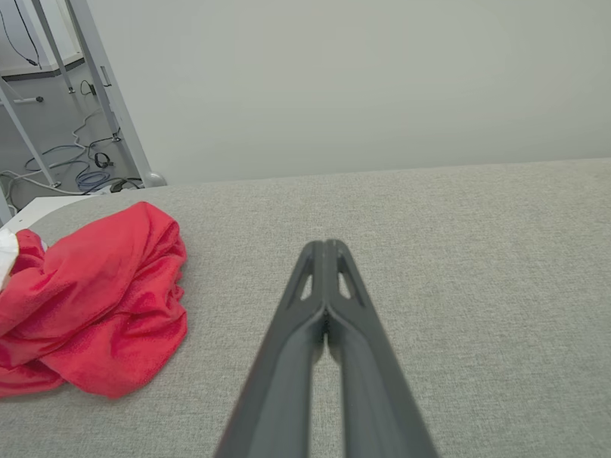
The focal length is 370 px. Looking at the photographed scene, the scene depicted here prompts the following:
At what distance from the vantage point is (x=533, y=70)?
554 mm

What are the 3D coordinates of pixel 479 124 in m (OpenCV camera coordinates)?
(0.295, -0.178, 0.617)

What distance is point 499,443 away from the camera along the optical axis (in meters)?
0.197

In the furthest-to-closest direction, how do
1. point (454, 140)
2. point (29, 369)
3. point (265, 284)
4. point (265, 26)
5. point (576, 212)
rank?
point (454, 140) > point (265, 26) > point (576, 212) > point (265, 284) > point (29, 369)

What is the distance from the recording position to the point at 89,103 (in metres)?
2.079

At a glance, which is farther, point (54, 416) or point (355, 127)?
point (355, 127)

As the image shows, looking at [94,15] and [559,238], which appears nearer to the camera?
[559,238]

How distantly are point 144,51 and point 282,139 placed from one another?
26.8 centimetres

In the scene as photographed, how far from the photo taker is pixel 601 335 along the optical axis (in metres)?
0.238

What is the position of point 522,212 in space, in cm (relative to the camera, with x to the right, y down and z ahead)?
(21.0, -1.6, 35.1)

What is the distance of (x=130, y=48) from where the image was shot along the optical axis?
602mm

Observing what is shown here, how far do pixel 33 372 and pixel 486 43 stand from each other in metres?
0.653

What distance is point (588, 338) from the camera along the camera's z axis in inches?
9.35

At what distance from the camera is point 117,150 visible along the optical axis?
150.5cm

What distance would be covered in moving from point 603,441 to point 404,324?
4.91 inches

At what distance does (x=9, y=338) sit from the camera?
0.729 feet

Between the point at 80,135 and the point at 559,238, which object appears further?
the point at 80,135

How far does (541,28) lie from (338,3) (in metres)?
0.297

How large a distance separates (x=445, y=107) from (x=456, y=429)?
532 millimetres

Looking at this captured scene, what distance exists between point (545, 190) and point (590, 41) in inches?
12.46

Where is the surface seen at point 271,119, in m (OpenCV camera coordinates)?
(-0.061, -0.195, 0.655)

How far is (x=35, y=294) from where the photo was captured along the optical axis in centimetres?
20.2

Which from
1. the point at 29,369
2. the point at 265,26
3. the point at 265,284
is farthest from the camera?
the point at 265,26
